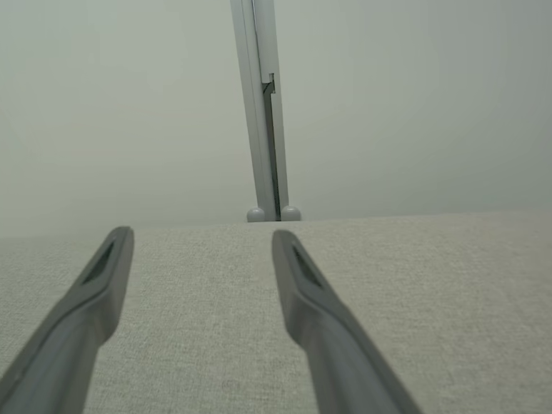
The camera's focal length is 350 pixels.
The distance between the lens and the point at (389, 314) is 10.7 inches.
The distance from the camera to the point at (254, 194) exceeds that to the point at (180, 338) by 18.6 inches.
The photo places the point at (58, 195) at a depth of 29.9 inches.
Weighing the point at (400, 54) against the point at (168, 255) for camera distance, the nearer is the point at (168, 255).
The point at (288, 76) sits 24.5 inches from the camera.
